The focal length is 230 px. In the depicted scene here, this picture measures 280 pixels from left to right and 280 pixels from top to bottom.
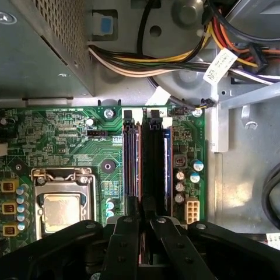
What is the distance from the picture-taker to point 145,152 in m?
0.170

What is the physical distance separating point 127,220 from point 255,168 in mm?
145

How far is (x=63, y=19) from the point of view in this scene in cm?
10.0

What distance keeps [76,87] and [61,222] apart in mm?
110

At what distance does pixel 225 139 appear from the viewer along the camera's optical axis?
0.200 m

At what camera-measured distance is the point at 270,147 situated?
216 millimetres

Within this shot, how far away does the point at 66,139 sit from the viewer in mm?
187

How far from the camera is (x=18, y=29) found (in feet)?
0.217

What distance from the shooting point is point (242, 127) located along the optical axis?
0.699 feet

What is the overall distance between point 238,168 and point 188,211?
66 millimetres

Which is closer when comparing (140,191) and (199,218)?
(140,191)

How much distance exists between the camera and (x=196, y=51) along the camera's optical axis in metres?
0.185

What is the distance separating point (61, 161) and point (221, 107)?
0.459 ft

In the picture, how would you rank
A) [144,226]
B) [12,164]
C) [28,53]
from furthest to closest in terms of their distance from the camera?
[12,164] → [144,226] → [28,53]

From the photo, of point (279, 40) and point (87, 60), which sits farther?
point (87, 60)

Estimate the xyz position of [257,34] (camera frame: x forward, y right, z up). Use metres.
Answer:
(0.170, 0.083, 0.075)

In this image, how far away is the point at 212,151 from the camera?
203 mm

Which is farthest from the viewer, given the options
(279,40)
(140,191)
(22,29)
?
(140,191)

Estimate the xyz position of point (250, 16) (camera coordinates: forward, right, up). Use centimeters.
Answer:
(14.3, 6.6, 7.4)

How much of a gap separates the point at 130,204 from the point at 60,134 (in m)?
0.085

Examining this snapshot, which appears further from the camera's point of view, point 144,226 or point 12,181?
point 12,181

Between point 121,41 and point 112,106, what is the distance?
57mm

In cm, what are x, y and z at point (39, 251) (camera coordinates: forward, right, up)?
(8.5, -3.9, -4.3)
